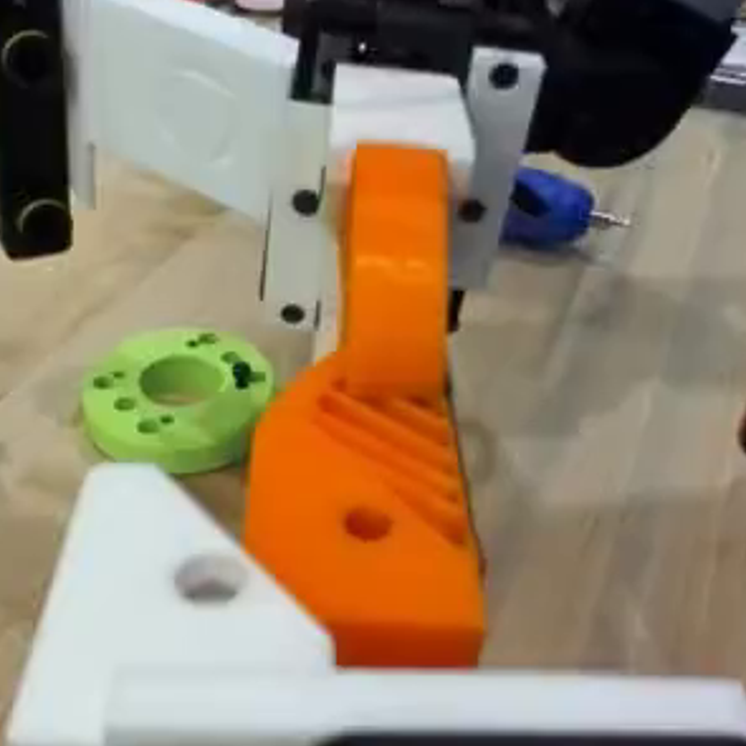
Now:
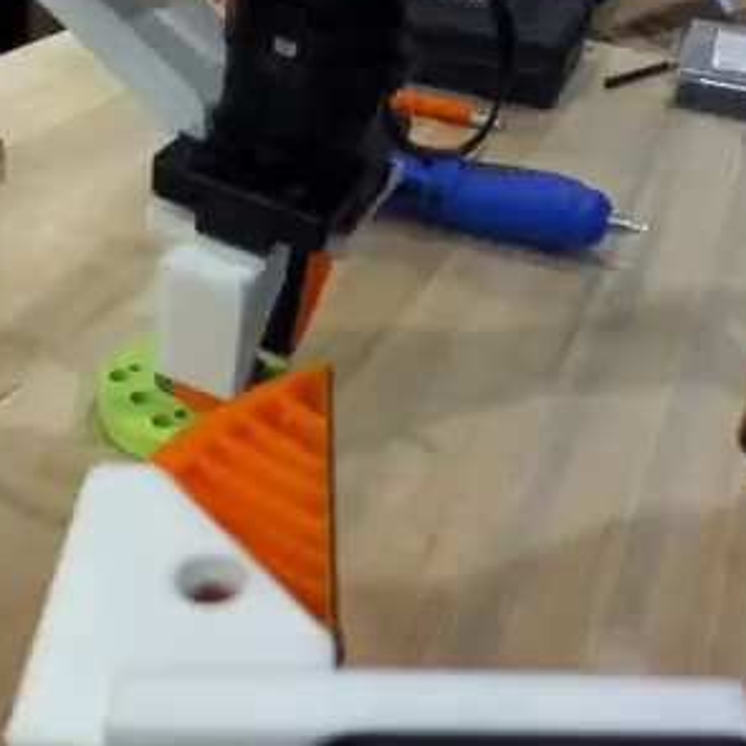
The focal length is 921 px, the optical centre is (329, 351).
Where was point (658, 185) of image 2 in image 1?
[640, 179]
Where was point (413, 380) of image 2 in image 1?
hidden
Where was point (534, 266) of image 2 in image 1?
[518, 262]
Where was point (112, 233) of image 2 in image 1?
[91, 241]
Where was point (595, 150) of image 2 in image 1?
hidden
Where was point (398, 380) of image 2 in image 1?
hidden
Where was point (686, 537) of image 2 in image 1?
[675, 528]
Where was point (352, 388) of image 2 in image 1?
hidden
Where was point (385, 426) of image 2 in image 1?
hidden
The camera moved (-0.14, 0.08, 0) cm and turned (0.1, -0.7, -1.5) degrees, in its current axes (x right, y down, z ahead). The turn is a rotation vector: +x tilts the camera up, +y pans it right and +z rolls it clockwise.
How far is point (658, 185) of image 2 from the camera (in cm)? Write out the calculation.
Match in image 1: (640, 179)
Lens distortion: small
Without the rotation = (640, 179) rotated by (-0.1, 0.7, 1.5) degrees = (657, 188)
Parallax in y = 188 − 185 = 3 px, too small to triangulate
Estimated depth ≈ 67.1 cm
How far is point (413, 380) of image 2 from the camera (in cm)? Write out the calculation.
Match in image 1: hidden, so can't triangulate
Estimated depth ≈ 46.7 cm
